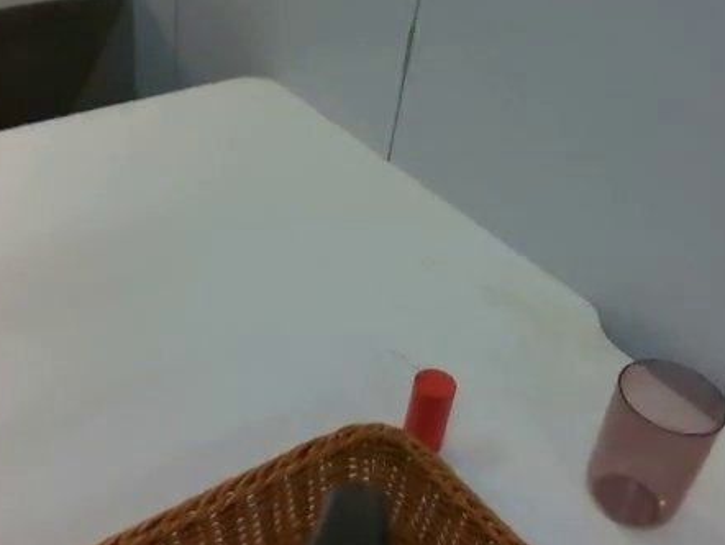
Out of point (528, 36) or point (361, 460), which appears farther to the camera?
point (528, 36)

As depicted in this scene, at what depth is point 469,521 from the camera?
58.4 centimetres

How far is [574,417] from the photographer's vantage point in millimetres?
762

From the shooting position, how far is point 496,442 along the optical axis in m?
0.726

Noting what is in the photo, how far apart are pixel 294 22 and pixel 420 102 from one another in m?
0.211

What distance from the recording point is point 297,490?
2.002 ft

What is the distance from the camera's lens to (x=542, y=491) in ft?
2.275

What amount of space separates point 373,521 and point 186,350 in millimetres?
661

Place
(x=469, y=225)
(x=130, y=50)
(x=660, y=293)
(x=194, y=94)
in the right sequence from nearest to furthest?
(x=660, y=293), (x=469, y=225), (x=194, y=94), (x=130, y=50)

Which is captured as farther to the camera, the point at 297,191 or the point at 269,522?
the point at 297,191

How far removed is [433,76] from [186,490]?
19.31 inches

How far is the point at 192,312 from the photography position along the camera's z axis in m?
0.787

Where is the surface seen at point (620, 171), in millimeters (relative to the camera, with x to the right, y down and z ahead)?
(209, -82, 820)

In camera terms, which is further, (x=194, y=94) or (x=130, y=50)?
(x=130, y=50)

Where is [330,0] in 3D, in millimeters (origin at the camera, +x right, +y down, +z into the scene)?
(-33, -283, 1048)

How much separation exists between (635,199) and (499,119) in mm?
153

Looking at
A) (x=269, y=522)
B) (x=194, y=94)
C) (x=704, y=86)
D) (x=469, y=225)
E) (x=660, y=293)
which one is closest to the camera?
(x=269, y=522)

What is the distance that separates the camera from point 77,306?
77.2 centimetres

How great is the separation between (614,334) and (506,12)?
29.4cm

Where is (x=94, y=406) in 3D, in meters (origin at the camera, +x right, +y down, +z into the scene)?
(-0.186, 0.093, 0.689)

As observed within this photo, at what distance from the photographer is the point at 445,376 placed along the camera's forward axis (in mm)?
690

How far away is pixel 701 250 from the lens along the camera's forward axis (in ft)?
2.573

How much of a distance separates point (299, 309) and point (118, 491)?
0.235m
